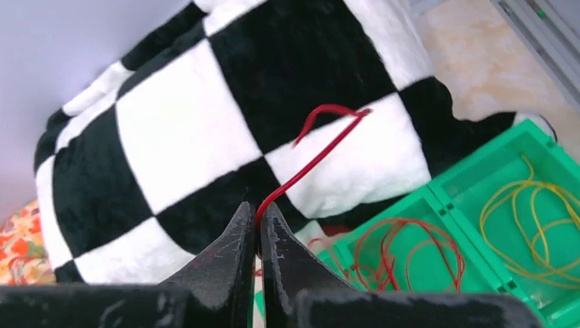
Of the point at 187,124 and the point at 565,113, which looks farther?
the point at 565,113

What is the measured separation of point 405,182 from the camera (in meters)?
0.42

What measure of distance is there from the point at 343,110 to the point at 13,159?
623 mm

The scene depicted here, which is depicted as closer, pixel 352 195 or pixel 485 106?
pixel 352 195

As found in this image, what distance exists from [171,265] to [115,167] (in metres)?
0.14

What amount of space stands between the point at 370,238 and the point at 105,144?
13.32 inches

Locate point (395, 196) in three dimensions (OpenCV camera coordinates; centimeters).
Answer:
(11.8, 3.7, 45.3)

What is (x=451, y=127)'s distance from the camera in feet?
1.38

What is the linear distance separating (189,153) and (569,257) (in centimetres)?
41.9

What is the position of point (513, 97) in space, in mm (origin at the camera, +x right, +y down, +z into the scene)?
(279, -83, 502)

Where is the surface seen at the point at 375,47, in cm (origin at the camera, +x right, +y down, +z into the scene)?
(8.6, -11.7, 39.8)

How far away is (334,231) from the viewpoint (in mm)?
528

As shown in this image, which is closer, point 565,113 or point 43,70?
point 565,113

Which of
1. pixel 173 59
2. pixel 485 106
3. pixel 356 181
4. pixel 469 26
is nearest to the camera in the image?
pixel 356 181

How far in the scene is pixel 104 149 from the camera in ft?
1.54

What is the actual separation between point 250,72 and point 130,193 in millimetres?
204

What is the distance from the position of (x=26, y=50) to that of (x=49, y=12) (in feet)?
0.24

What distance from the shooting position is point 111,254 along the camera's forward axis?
0.48 meters

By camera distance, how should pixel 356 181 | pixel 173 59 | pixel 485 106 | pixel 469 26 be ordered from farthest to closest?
1. pixel 469 26
2. pixel 485 106
3. pixel 173 59
4. pixel 356 181

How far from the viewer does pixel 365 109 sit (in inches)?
15.51

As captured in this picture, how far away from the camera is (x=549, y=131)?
18.08 inches

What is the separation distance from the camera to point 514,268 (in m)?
0.44

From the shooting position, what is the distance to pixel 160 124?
0.44 m
